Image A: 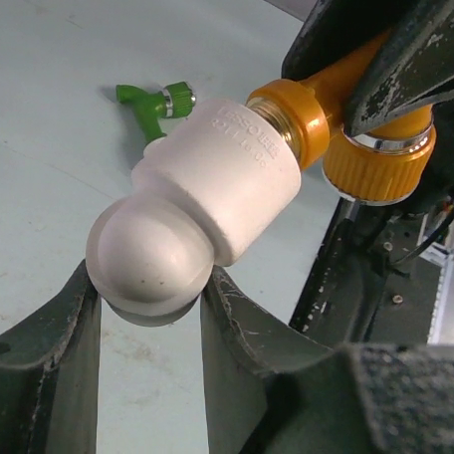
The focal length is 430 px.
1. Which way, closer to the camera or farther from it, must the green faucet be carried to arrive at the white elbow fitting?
Closer
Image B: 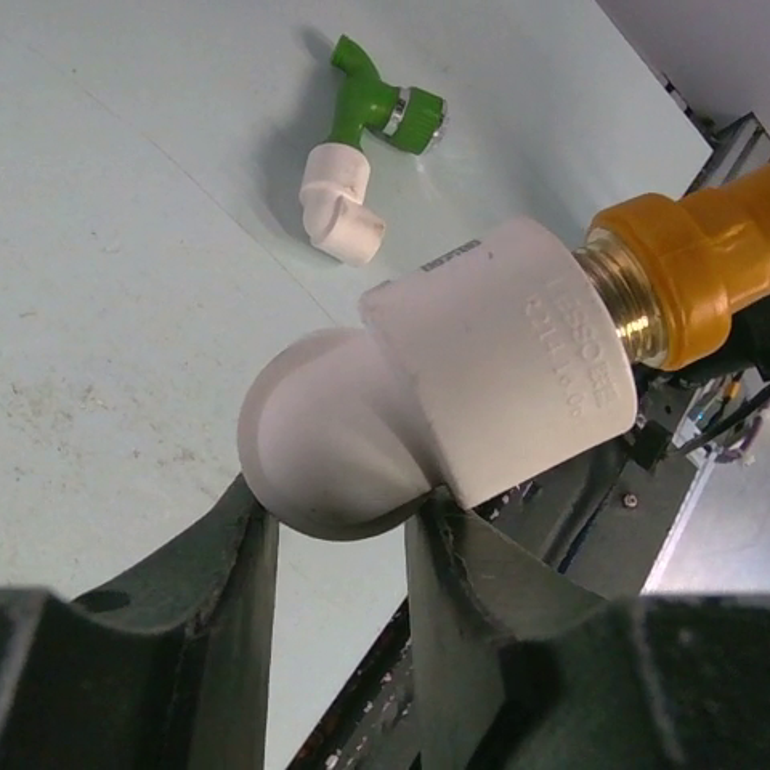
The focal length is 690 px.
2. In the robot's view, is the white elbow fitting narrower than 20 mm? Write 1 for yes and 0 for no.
0
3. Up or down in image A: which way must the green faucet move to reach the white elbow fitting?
Down
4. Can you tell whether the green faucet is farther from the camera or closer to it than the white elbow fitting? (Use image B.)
Farther
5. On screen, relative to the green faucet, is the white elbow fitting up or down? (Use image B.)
Down
